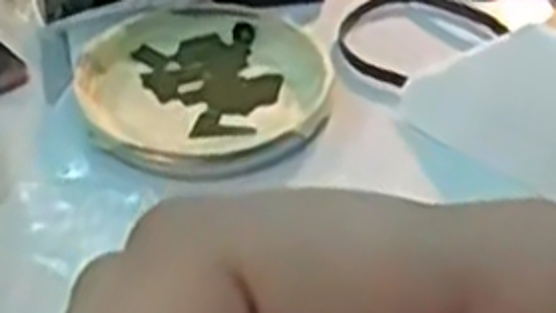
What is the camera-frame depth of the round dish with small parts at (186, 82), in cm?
41.3
